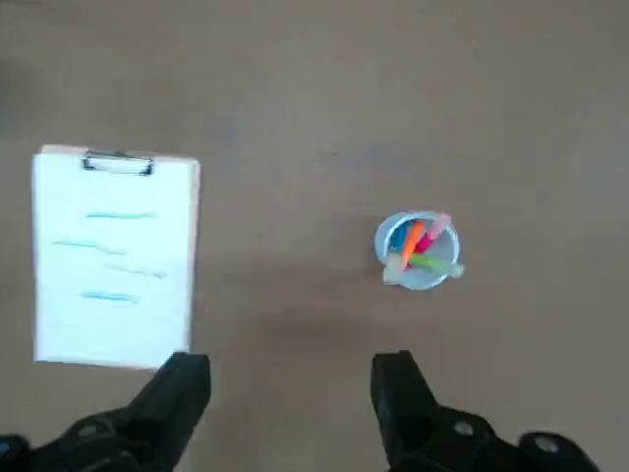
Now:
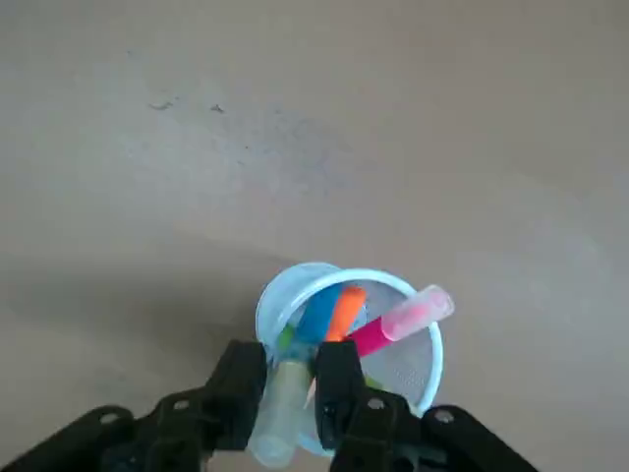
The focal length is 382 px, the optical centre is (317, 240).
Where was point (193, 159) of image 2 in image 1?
[330, 181]
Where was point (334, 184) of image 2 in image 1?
[398, 172]
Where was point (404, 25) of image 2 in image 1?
[414, 76]
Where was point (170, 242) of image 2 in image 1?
[330, 220]
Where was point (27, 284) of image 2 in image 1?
[280, 252]
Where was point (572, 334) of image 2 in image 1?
[563, 215]
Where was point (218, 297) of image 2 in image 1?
[357, 240]
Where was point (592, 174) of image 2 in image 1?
[556, 116]
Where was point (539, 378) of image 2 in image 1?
[545, 244]
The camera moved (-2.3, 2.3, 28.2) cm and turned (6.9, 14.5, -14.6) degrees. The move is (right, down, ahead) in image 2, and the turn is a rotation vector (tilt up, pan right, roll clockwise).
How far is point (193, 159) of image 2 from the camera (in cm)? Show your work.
In image 1: (330, 181)
Lens distortion: small
Corrected for the turn = (330, 181) rotated by (-6.9, -14.5, 14.6) degrees = (242, 219)
Shift in y = 219 - 159 = 60 px
Pixels from centre = 219 - 240 = -21 px
Depth = (focal length * move down - pixels from centre * move ahead) / shift = (382 * 2.3 - (-21) * 28.2) / 60 = (878.6 - (-592.2)) / 60 = 1470.8 / 60 = 24.5 cm
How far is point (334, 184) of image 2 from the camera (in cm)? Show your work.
In image 1: (398, 172)
Lens distortion: small
Corrected for the turn = (398, 172) rotated by (-6.9, -14.5, 14.6) degrees = (309, 229)
Shift in y = 229 - 184 = 45 px
Pixels from centre = 229 - 240 = -11 px
Depth = (focal length * move down - pixels from centre * move ahead) / shift = (382 * 2.3 - (-11) * 28.2) / 45 = (878.6 - (-310.2)) / 45 = 1188.8 / 45 = 26.4 cm
